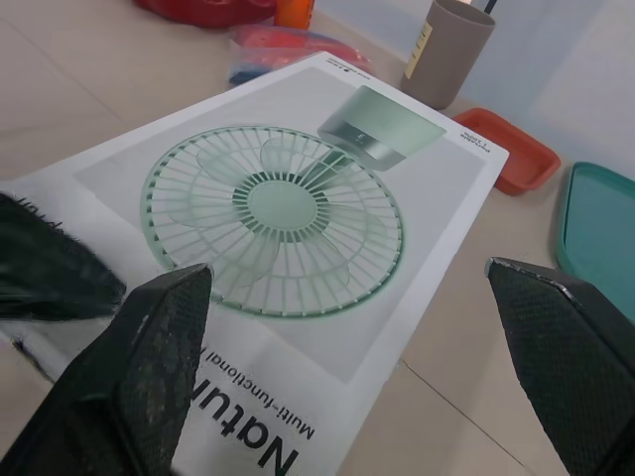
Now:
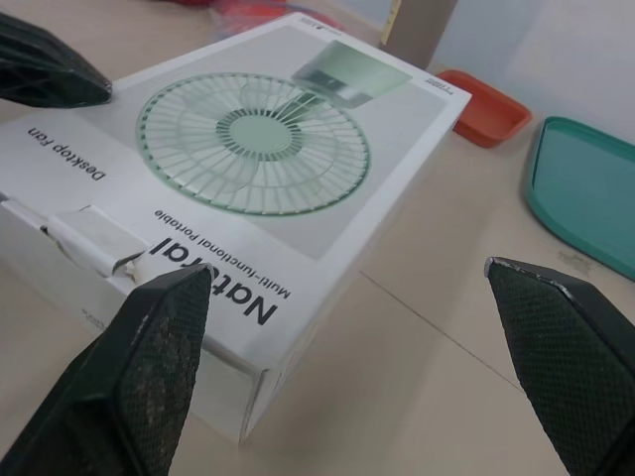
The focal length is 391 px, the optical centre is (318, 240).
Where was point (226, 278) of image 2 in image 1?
[238, 409]
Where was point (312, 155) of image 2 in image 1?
[339, 233]
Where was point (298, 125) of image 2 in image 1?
[324, 193]
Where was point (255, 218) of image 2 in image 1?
[273, 322]
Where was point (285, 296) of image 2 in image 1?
[308, 435]
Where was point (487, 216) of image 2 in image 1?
hidden
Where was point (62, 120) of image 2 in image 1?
[57, 186]
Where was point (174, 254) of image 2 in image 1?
hidden
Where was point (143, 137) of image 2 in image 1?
[149, 210]
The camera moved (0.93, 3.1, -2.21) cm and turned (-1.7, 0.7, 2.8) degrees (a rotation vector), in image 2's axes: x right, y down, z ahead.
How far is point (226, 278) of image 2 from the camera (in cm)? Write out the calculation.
Same point in image 1: (238, 409)
Lens distortion: small
With the camera's turn undone = (238, 409) rotated by (1.7, -0.7, -2.8) degrees = (242, 400)
Disparity in y = 400 − 278 = 122 px
Pixels from centre = 400 − 240 = 160 px
Depth = (focal length × move down − pixels from centre × move ahead) ÷ disparity = (391 × 3.1 − 160 × (-2.21)) ÷ 122 = (1212.1 − (-353.6)) ÷ 122 = 1565.7 ÷ 122 = 12.8 cm
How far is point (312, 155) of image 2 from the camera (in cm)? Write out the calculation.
Same point in image 1: (339, 233)
Lens distortion: small
With the camera's turn undone = (339, 233) rotated by (1.7, -0.7, -2.8) degrees = (334, 220)
Disparity in y = 220 − 155 = 65 px
Pixels from centre = 220 − 240 = -20 px
Depth = (focal length × move down − pixels from centre × move ahead) ÷ disparity = (391 × 3.1 − (-20) × (-2.21)) ÷ 65 = (1212.1 − 44.2) ÷ 65 = 1167.9 ÷ 65 = 18.0 cm
